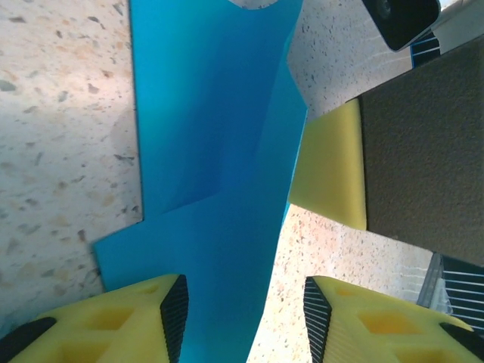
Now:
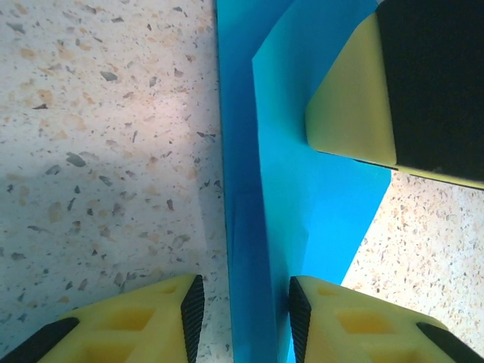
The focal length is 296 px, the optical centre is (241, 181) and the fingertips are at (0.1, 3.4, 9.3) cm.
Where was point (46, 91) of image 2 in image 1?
out of view
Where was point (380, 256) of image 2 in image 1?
[283, 268]
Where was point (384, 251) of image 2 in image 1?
[287, 263]
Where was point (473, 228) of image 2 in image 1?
[348, 235]
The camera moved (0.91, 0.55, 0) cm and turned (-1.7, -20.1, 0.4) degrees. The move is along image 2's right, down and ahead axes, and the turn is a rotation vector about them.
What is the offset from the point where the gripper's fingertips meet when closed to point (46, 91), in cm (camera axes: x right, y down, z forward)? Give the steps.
Match in image 1: out of view, so can't triangulate
Estimated depth ~ 7.8 cm
Right of the camera = (x - centre x) * depth / focal length = (46 - 241) * 7.8 / 296 = -5.1 cm
Down from the camera = (y - centre y) * depth / focal length = (91 - 181) * 7.8 / 296 = -2.4 cm
Offset = (right, down, depth) - fingertips = (-5.1, -2.4, 7.8) - (0.1, 3.4, 9.3) = (-5.2, -5.8, -1.5) cm
Between the fingers? no
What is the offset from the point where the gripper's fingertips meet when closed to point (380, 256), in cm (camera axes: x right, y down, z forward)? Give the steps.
Match in image 1: (283, 268)
Lens distortion: small
Corrected for the turn = (283, 268) rotated by (1.7, 20.1, -0.4) degrees = (399, 268)
Parallax in x = 399 - 380 = 19 px
Pixels from centre = 399 - 241 = 158 px
Depth = (focal length * move right - pixels from centre * move ahead) / parallax = (296 * 0.91 - 158 * 0) / 19 = (269.36 - 0) / 19 = 269.36 / 19 = 14.2 cm
Right of the camera = (x - centre x) * depth / focal length = (380 - 241) * 14.2 / 296 = 6.7 cm
Down from the camera = (y - centre y) * depth / focal length = (256 - 181) * 14.2 / 296 = 3.6 cm
Offset = (right, down, depth) - fingertips = (6.7, 3.6, 14.2) - (0.1, 3.4, 9.3) = (6.6, 0.2, 4.9) cm
Between the fingers? no
